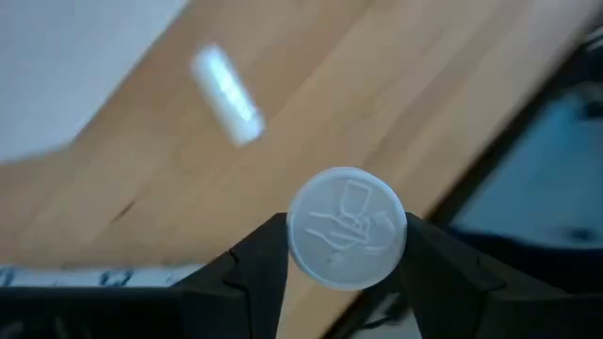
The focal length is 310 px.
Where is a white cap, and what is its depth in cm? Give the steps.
Position in the image: (346, 239)
Endpoints: (294, 197), (399, 260)
Span in pixels = sqrt((399 - 294)^2 + (260 - 197)^2) = 122 px
Actual span ≈ 3.9 cm
Distance = focal length * actual span / span in pixels = 310 * 3.9 / 122 = 9.9 cm
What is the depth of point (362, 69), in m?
0.300
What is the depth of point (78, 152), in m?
0.251
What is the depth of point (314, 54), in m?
0.289
